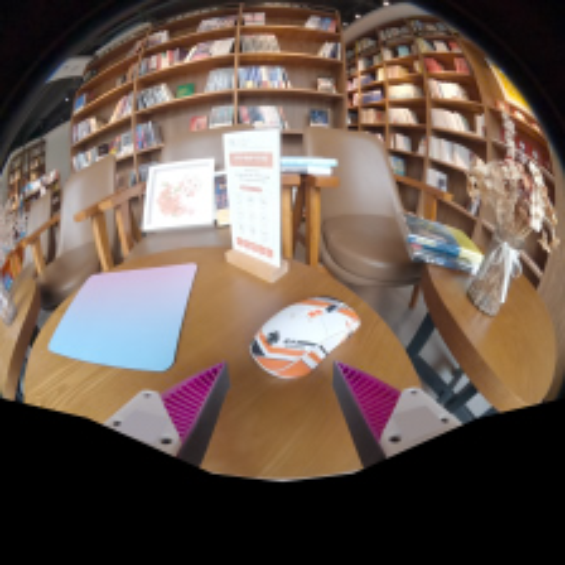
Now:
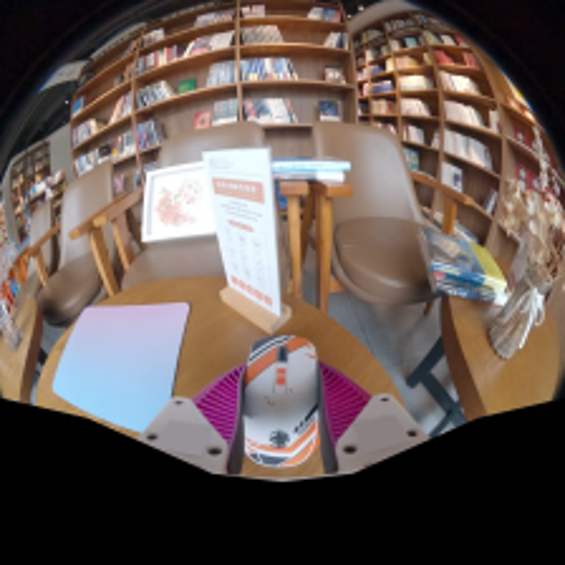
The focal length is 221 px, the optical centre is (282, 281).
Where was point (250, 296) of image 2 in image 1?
[253, 253]
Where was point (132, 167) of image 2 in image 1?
[128, 168]
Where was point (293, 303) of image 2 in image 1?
[289, 263]
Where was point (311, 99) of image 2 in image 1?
[303, 107]
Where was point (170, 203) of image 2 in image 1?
[170, 195]
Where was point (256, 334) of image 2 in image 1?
[258, 282]
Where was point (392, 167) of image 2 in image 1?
[376, 169]
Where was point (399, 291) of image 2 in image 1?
[383, 271]
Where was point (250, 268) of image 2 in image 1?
[256, 225]
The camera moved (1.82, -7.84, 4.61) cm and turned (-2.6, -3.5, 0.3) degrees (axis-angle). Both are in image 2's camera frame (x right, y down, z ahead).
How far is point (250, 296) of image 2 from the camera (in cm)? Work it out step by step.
In image 1: (253, 253)
Lens distortion: small
With the camera's turn undone = (253, 253) rotated by (2.6, 3.5, -0.3) degrees = (266, 243)
Disparity in y = 243 - 296 = -53 px
Pixels from centre = 243 - 281 = -38 px
Depth = (focal length * move down - pixels from centre * move ahead) / disparity = (221 * (-7.84) - (-38) * 4.61) / (-53) = (-1732.64 - (-175.18)) / (-53) = -1557.46 / (-53) = 29.4 cm
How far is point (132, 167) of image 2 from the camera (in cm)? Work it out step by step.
In image 1: (128, 168)
Lens distortion: too large to triangulate
Depth: about 148.6 cm
